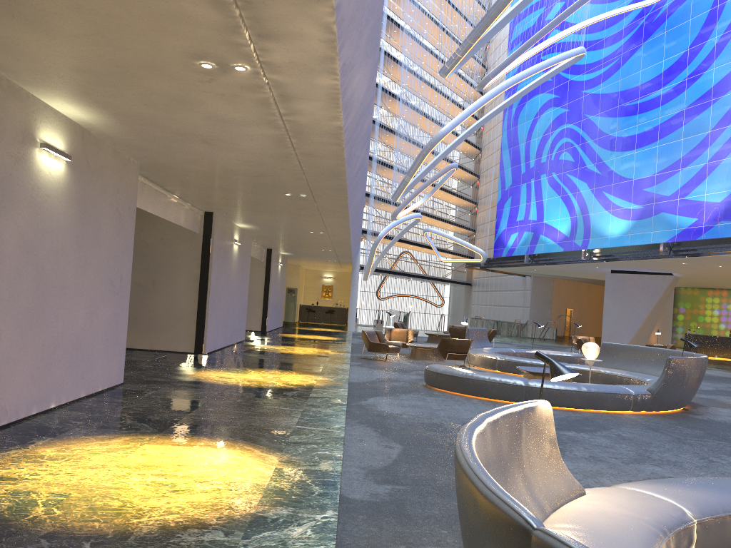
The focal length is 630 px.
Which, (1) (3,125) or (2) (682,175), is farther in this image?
(2) (682,175)

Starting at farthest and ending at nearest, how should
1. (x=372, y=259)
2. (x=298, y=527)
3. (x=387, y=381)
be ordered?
(x=372, y=259) > (x=387, y=381) > (x=298, y=527)

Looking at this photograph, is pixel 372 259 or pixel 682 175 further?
pixel 372 259

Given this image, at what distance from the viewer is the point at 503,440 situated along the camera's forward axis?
136 inches

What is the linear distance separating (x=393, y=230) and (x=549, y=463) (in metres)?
44.0

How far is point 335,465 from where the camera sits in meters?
5.91

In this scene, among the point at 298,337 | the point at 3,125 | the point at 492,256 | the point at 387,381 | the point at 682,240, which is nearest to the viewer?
the point at 3,125

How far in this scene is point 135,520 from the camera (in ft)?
13.7

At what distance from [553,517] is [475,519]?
1.73 metres

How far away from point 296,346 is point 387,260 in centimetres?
2797

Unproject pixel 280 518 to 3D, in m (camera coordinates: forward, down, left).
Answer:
(4.40, 1.55, 0.59)

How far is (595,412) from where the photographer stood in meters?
10.4

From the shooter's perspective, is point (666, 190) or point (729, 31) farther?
point (666, 190)

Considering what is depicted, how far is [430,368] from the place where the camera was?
468 inches

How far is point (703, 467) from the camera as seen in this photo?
6.90 m

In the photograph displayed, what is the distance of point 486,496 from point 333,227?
15.3 metres

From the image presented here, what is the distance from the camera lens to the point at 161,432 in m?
6.76

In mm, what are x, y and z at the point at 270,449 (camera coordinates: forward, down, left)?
(6351, 1542, 957)

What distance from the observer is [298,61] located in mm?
5143

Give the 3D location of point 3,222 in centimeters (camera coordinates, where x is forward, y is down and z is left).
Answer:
(620, -72, 355)

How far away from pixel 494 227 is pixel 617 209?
80.7 ft

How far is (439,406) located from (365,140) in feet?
13.9

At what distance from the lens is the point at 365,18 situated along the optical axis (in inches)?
203
